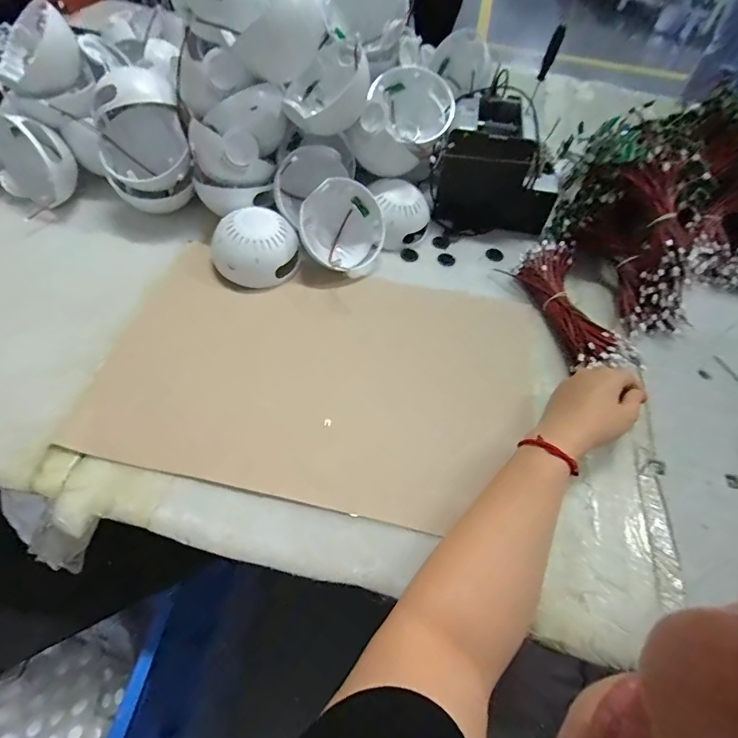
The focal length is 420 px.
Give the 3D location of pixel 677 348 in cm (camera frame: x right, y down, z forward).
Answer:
(41.6, -2.7, 56.6)

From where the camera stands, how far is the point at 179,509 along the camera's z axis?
39.1 cm

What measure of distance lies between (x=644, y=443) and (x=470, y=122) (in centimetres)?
46.8

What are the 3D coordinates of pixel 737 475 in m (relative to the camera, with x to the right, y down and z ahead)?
(0.409, 0.118, 0.467)

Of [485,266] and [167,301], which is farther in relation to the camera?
[485,266]

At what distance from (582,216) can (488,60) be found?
27.6 centimetres

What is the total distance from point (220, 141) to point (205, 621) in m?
0.635

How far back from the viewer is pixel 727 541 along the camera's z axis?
414mm

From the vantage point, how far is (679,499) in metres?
0.441

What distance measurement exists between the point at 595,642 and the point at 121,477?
455 millimetres

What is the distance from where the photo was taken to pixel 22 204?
60.5 centimetres

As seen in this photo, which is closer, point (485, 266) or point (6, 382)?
point (6, 382)

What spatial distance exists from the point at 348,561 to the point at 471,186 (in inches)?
21.31

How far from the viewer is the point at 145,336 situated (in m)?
0.494

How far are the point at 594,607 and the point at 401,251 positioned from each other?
48.4cm

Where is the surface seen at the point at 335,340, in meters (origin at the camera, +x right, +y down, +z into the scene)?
(-0.043, -0.037, 0.538)

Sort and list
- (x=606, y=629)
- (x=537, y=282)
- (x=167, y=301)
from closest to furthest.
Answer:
(x=606, y=629), (x=167, y=301), (x=537, y=282)

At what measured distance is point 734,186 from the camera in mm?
721

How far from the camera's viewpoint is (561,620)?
1.214 ft

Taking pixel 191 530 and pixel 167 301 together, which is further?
pixel 167 301

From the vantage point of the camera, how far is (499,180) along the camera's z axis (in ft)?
2.028

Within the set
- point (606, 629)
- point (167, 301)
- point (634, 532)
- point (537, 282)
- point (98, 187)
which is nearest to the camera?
point (606, 629)

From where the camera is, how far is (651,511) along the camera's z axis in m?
0.428
